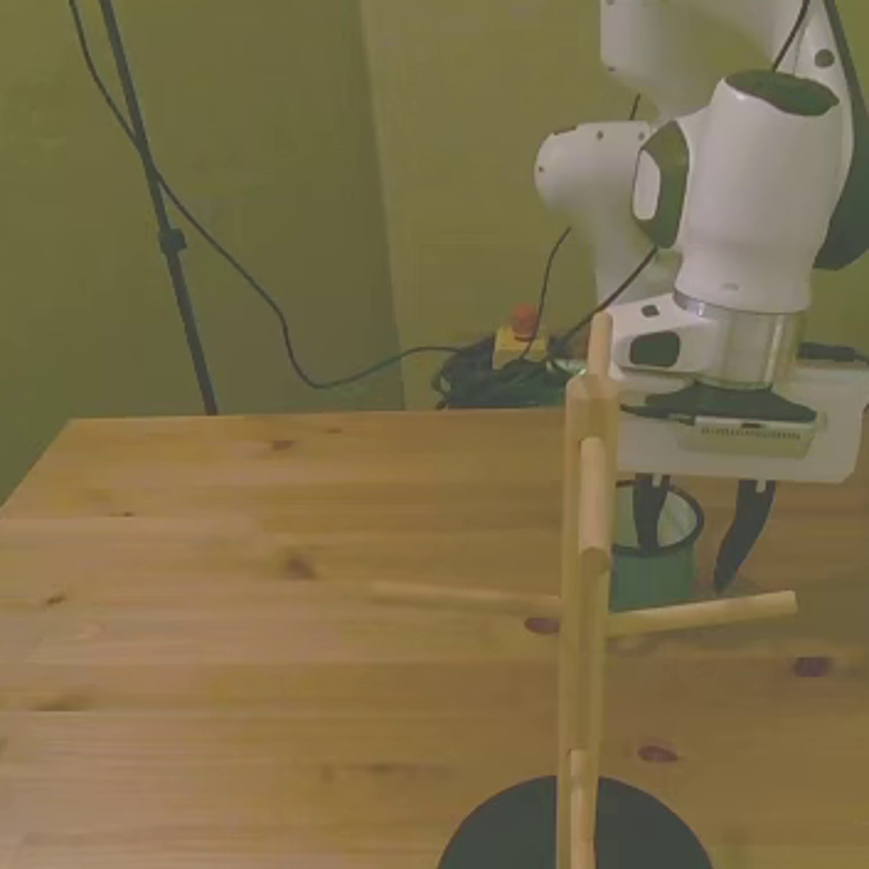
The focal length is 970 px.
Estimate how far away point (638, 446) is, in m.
0.650
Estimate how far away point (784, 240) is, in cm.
56.6
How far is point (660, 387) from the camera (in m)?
0.621
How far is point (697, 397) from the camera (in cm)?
63.6
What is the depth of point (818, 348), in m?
0.639
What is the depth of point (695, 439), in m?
0.649
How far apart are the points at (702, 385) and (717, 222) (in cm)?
11.0
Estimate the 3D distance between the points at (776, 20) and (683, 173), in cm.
19.8
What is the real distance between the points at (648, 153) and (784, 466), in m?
0.228
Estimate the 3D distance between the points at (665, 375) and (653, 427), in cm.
4.1
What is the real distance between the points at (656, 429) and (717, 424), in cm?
4.1
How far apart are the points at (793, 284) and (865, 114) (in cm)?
17.6
